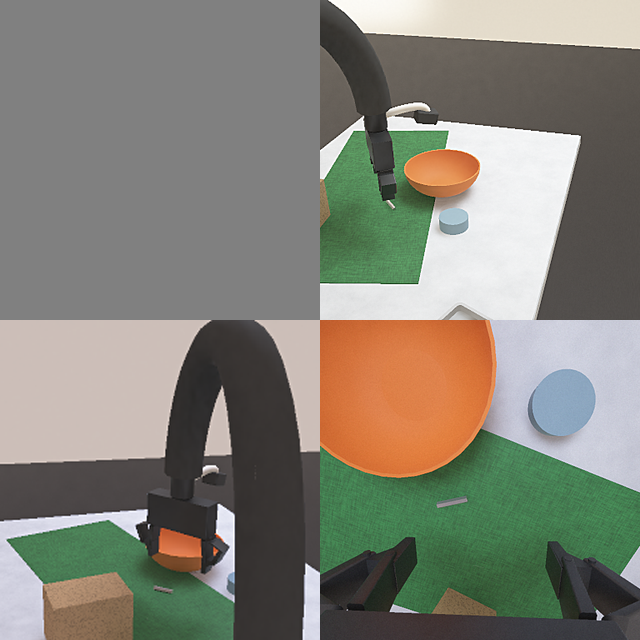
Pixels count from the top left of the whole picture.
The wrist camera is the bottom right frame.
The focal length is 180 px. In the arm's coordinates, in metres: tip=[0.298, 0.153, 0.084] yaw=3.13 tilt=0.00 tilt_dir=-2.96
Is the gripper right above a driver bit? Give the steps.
Driver bit: at (452, 502)
Spot straight below the gripper: (485, 512)
Offset right in the image ~ -0.039 m
Offset up in the image ~ 0.014 m
Image right, in the arm's axes = (cos(yaw), sin(yaw)) = (cos(3.13), sin(3.13)) = (-1.000, 0.012)
Image up, in the arm's axes = (-sin(yaw), cos(yaw)) = (-0.012, -1.000)
Move = offset right * image right + offset up * image up = -0.039 * (-1.000, 0.012) + 0.014 * (-0.012, -1.000) = (0.039, -0.014) m
Target = tip + move = (0.298, 0.153) + (0.039, -0.014) = (0.337, 0.139) m
Distance to move = sqrt(0.039**2 + (-0.014)**2) = 0.041 m
Lined up (within 0.02 m)? 0.041 >= 0.02, so no
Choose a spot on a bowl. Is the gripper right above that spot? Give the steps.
Bowl: at (389, 389)
Spot straight below the gripper: (485, 512)
Offset right in the image ~ -0.102 m
Offset up in the image ~ 0.135 m
Image right, in the arm's axes = (cos(yaw), sin(yaw)) = (cos(3.13), sin(3.13)) = (-1.000, 0.012)
Image up, in the arm's axes = (-sin(yaw), cos(yaw)) = (-0.012, -1.000)
Move = offset right * image right + offset up * image up = -0.102 * (-1.000, 0.012) + 0.135 * (-0.012, -1.000) = (0.100, -0.136) m
Target = tip + move = (0.298, 0.153) + (0.100, -0.136) = (0.398, 0.017) m
Distance to move = sqrt(0.100**2 + (-0.136)**2) = 0.169 m
Lined up (within 0.02 m)? 0.169 >= 0.02, so no
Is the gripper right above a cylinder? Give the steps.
Cylinder: at (562, 403)
Spot straight below the gripper: (485, 512)
Offset right in the image ~ 0.071 m
Offset up in the image ~ 0.120 m
Image right, in the arm's axes = (cos(yaw), sin(yaw)) = (cos(3.13), sin(3.13)) = (-1.000, 0.012)
Image up, in the arm's axes = (-sin(yaw), cos(yaw)) = (-0.012, -1.000)
Move = offset right * image right + offset up * image up = 0.071 * (-1.000, 0.012) + 0.120 * (-0.012, -1.000) = (-0.072, -0.119) m
Target = tip + move = (0.298, 0.153) + (-0.072, -0.119) = (0.226, 0.034) m
Distance to move = sqrt((-0.072)**2 + (-0.119)**2) = 0.139 m
Lined up (within 0.02 m)? 0.139 >= 0.02, so no
